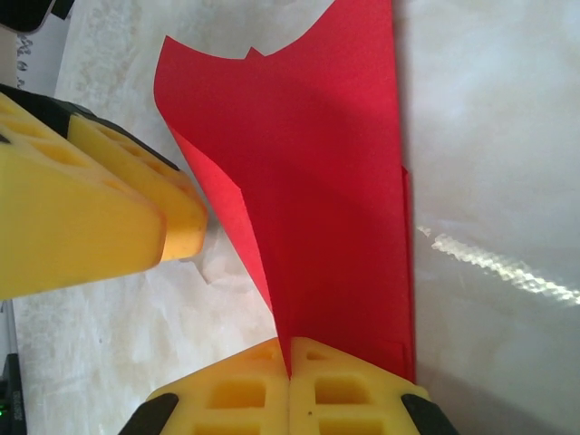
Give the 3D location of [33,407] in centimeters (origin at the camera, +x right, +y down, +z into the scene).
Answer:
(-23.6, 17.1, 32.4)

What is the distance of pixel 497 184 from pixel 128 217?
8.0cm

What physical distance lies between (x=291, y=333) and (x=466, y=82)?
0.08 metres

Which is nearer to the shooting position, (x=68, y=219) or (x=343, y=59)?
(x=68, y=219)

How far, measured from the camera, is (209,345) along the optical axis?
13.7 cm

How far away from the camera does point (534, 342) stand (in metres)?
0.07

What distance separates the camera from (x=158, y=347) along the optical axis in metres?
0.17

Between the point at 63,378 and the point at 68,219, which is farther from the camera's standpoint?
the point at 63,378

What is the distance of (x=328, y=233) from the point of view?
0.319 feet

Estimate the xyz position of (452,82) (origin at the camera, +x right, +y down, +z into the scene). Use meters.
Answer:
(0.038, -0.032, 0.083)

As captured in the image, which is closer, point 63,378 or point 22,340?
point 63,378

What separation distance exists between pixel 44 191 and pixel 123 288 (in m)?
0.15

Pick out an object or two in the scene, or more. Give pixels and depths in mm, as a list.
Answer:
- red paper (326, 181): 100 mm

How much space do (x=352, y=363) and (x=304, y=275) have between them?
0.100 ft

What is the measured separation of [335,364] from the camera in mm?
74

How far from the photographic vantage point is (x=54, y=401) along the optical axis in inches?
10.93

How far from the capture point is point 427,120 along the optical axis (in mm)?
86

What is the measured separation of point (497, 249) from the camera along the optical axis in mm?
71
